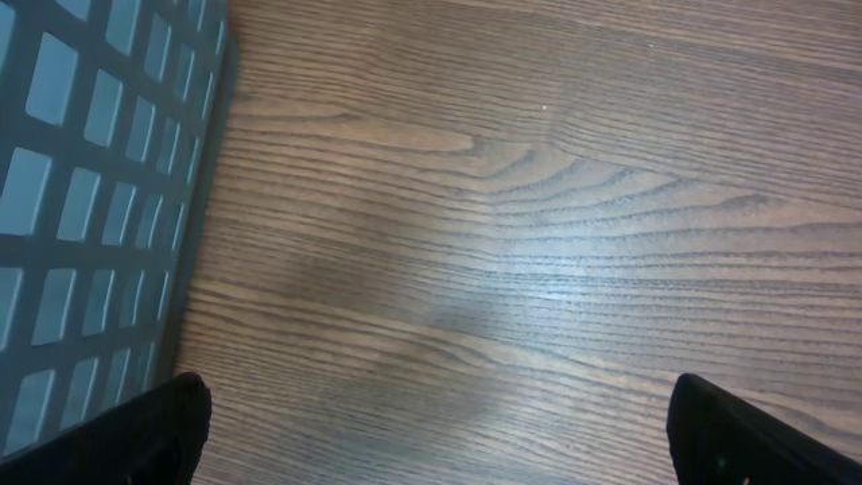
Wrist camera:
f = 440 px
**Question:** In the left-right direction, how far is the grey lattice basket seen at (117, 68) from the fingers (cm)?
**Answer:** left: 11.8 centimeters

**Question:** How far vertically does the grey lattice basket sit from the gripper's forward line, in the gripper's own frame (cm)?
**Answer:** up: 6.0 centimeters

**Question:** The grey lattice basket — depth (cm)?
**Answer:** ~16.3 centimeters

